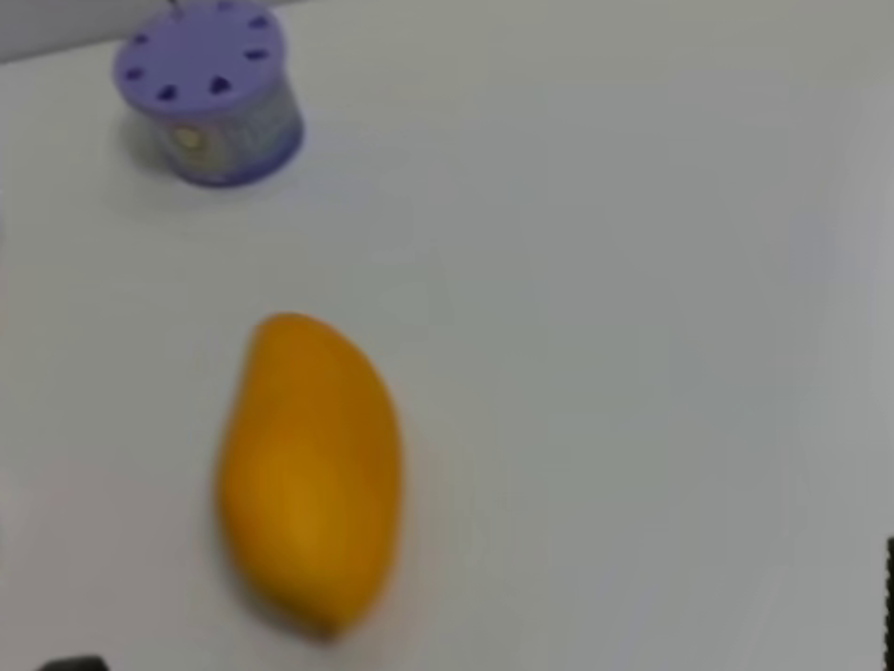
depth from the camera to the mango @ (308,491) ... 39.5 cm.
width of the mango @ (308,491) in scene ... 6.4 cm.
